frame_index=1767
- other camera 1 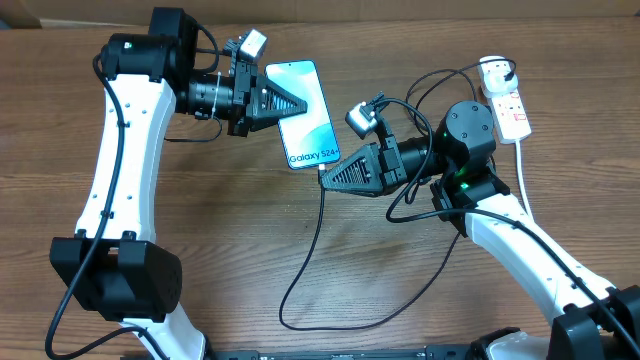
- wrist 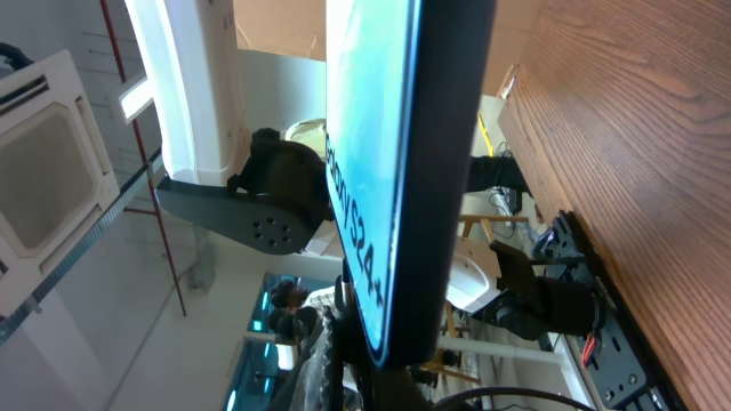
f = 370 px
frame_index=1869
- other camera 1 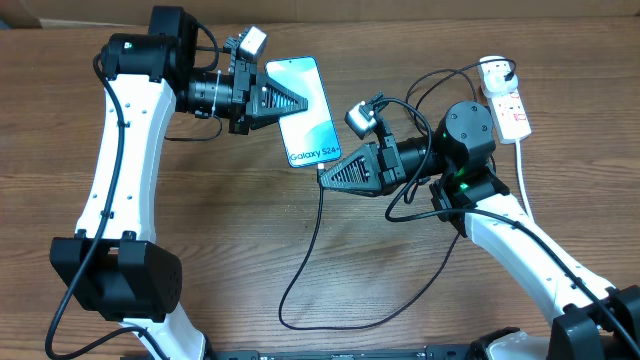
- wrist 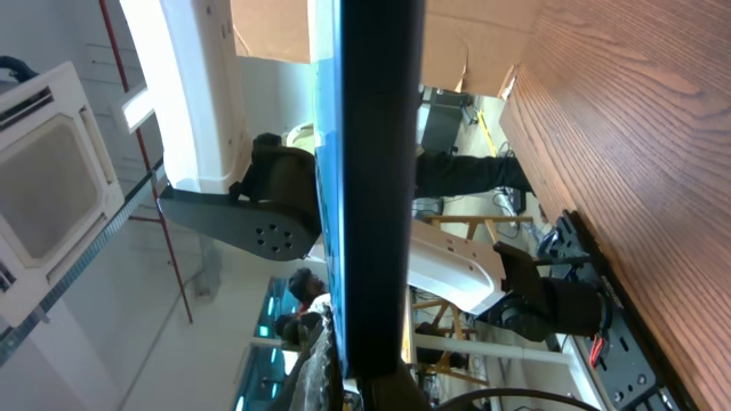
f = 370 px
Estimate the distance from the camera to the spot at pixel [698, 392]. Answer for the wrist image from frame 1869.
1.0 feet
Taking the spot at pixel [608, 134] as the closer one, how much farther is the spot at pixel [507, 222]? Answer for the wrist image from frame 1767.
5.5 feet
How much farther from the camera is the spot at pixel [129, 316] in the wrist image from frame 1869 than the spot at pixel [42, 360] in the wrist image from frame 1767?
2.9 feet
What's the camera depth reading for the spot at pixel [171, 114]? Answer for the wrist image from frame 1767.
0.8 feet
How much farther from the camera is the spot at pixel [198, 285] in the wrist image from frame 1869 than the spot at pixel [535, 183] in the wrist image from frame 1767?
10.4 feet
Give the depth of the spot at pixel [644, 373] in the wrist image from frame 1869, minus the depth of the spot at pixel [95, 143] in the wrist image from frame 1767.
-4.8 feet
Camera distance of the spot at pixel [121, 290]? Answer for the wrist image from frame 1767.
10.1 feet
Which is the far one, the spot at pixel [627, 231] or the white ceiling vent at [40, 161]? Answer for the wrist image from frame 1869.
The white ceiling vent at [40, 161]
